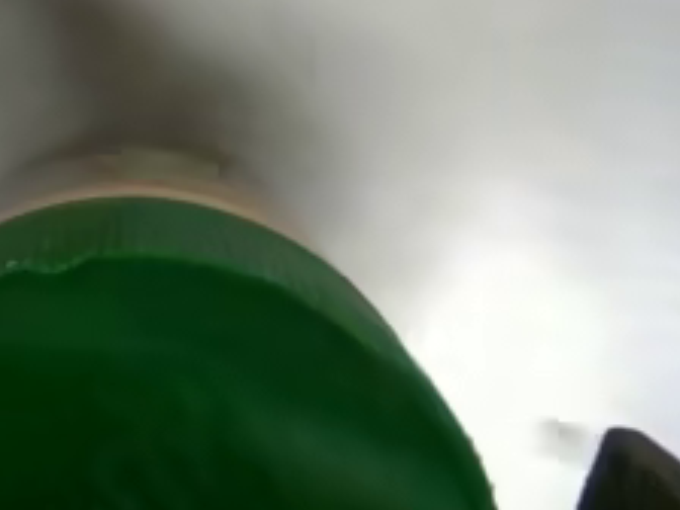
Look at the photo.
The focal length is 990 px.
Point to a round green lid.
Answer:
column 129, row 462
